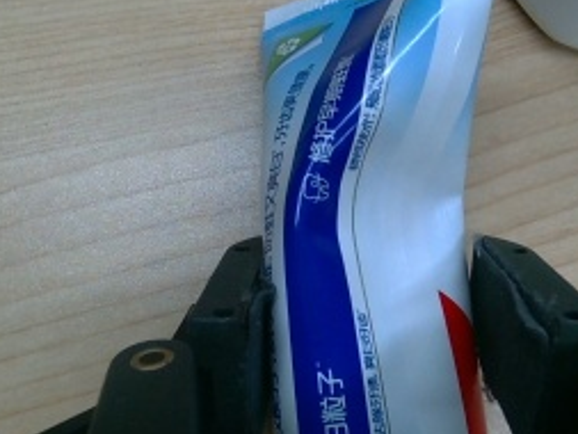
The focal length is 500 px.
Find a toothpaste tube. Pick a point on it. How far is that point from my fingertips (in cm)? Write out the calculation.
Where the fingertips would meet: at (369, 280), depth ~ 11.4 cm
Toothpaste tube: at (371, 46), depth ~ 8.7 cm
Forward = object depth - fingertip depth = 8.7 - 11.4 = -2.7 cm
Right of the fingertips ~ -0.2 cm
Down from the fingertips ~ -4.3 cm
Total distance = sqrt(forward**2 + right**2 + down**2) = sqrt((-2.7)**2 + (-0.2)**2 + (-4.3)**2) = 5.1 cm
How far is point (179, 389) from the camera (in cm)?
6.1
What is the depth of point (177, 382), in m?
0.063
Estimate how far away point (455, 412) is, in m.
0.074
